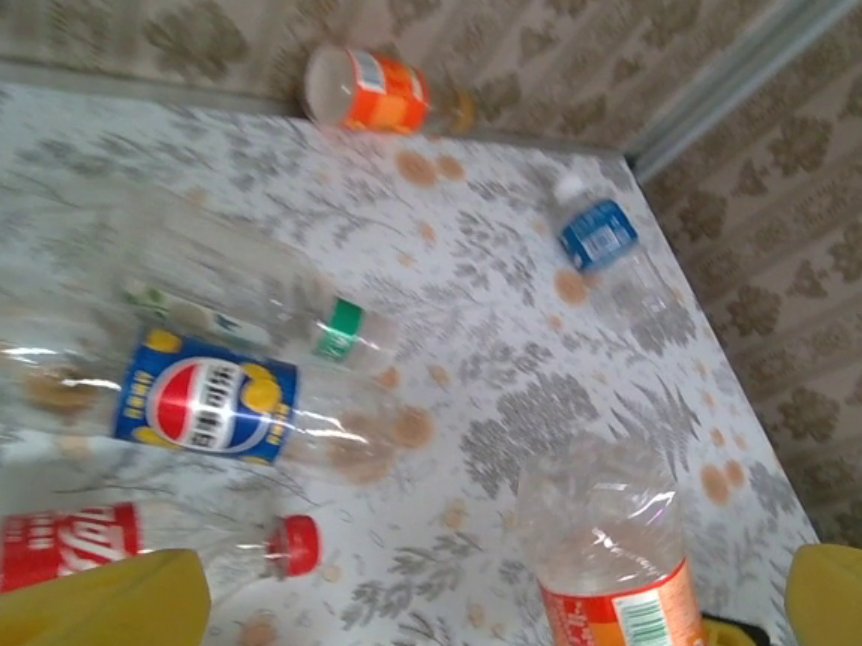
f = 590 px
If the green label at (341,330) were moved slightly leftward in the frame, would it get farther from the Pepsi bottle at (84,370) in the image?
A. yes B. no
B.
Suppose the Pepsi bottle at (84,370) and the green label at (341,330) swapped positions. From the camera's view, which side of the green label at (341,330) would the Pepsi bottle at (84,370) sit on, right or left?
A. left B. right
B.
